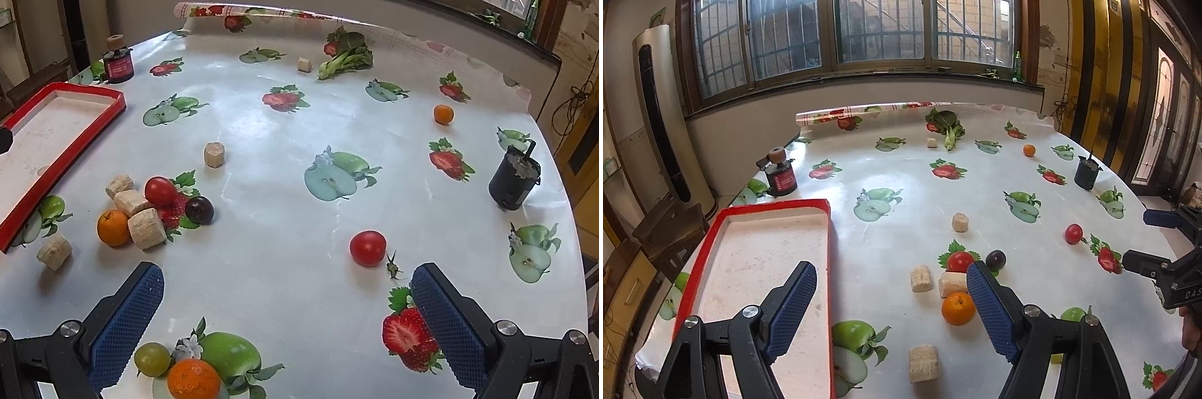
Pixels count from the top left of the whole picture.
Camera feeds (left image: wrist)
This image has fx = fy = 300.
Can you estimate how wide the red tomato located at (366, 247) actually is? Use inches. Answer: 1.3 inches
Compute the depth of the red tomato located at (366, 247) in camera coordinates. Use inches. Answer: 9.9 inches
